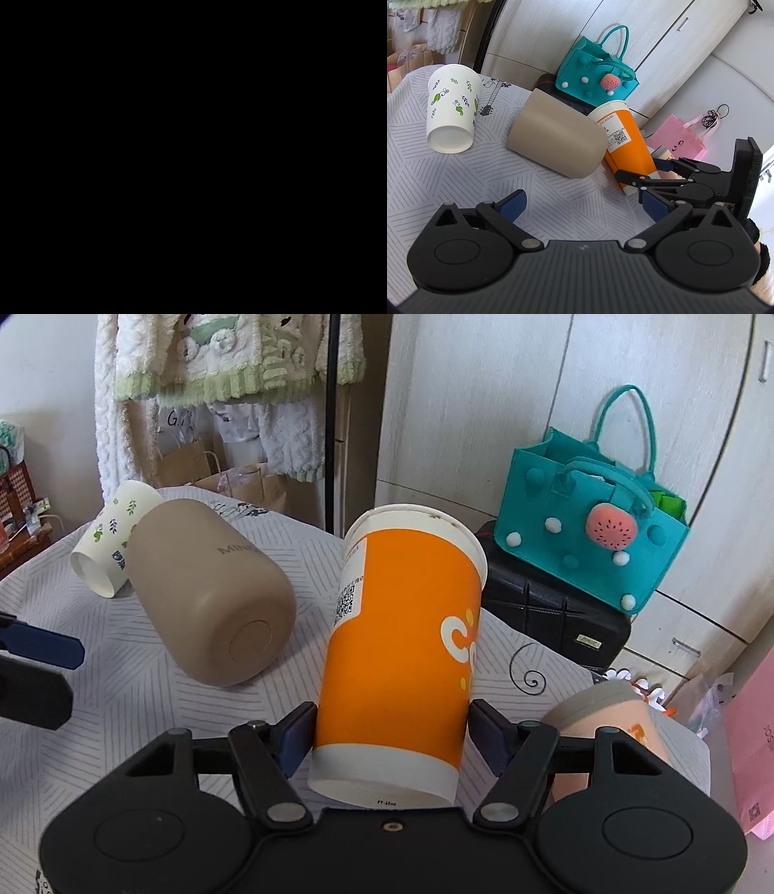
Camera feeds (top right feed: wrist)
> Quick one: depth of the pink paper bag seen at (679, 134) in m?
0.832 m
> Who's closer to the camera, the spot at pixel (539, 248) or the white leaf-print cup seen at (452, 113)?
The spot at pixel (539, 248)
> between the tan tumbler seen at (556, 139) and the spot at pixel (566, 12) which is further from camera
The spot at pixel (566, 12)
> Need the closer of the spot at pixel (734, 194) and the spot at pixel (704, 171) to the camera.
The spot at pixel (734, 194)
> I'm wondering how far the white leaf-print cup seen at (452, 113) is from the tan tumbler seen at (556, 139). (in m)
0.106 m
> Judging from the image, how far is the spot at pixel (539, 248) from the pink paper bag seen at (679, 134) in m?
0.936 m
